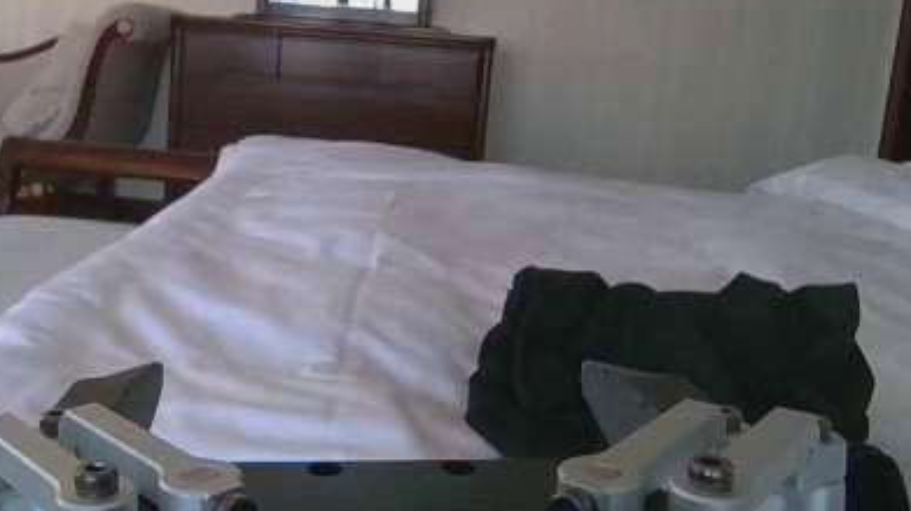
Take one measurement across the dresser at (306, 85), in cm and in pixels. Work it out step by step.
True span ≈ 112.0 cm
Endpoints: (170, 82), (488, 90)
Apparent span = √((488 - 170)² + (90 - 82)²) = 318 px
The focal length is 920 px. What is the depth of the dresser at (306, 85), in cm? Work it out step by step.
Distance = focal length · true span / apparent span = 920 · 112.0 / 318 = 324.0 cm
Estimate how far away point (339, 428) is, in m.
0.489
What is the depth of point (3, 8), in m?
3.804
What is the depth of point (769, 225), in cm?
126.6
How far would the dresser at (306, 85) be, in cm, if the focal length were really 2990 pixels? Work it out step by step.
Distance = focal length · true span / apparent span = 2990 · 112.0 / 318 = 1053.1 cm
